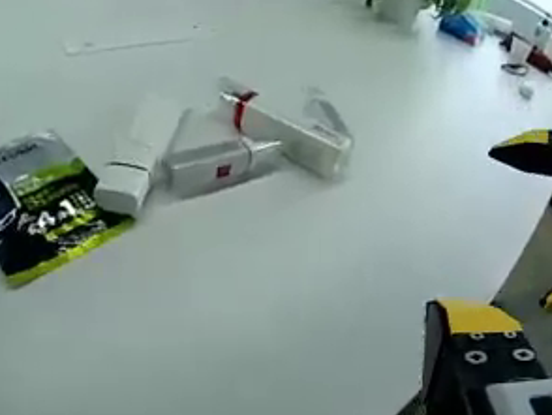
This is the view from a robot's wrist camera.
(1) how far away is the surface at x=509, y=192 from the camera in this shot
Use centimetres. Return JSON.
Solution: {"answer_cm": 50.6}
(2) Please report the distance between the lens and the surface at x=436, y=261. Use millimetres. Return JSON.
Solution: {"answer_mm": 378}
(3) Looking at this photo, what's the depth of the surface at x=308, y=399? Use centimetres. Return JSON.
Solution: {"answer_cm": 25.5}
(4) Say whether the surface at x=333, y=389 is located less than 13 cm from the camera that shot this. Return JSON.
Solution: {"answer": false}
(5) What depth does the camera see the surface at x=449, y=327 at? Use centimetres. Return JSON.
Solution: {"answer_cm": 9.0}
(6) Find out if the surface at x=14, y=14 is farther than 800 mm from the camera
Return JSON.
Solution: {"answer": false}
